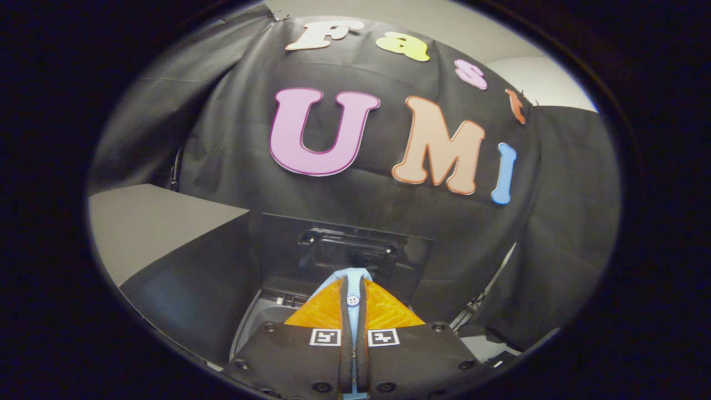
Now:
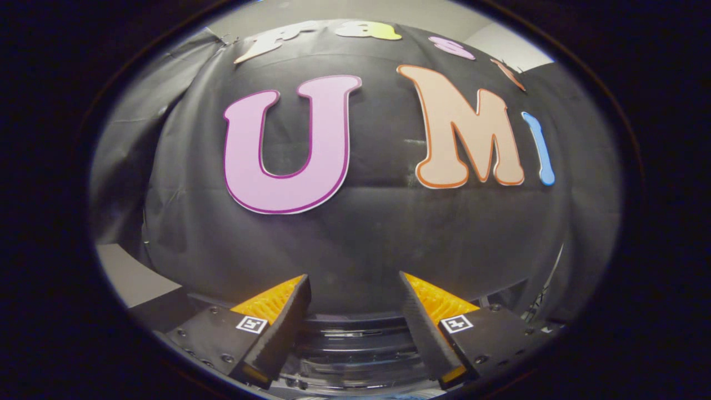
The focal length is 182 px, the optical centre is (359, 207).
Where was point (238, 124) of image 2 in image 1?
[287, 108]
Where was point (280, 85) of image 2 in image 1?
[323, 86]
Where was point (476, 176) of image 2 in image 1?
[432, 180]
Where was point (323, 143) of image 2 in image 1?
[345, 139]
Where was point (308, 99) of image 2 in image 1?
[341, 106]
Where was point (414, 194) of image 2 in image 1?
[390, 181]
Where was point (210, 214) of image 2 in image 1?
[249, 166]
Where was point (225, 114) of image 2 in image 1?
[276, 97]
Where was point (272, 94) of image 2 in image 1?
[317, 94]
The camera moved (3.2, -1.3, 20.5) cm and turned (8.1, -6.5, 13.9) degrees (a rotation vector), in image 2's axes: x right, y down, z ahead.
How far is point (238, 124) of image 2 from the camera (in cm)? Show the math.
Match in image 1: (287, 108)
Lens distortion: too large to triangulate
Depth ≈ 27.8 cm
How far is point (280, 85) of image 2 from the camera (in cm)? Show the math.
Match in image 1: (323, 86)
Lens distortion: too large to triangulate
Depth ≈ 27.3 cm
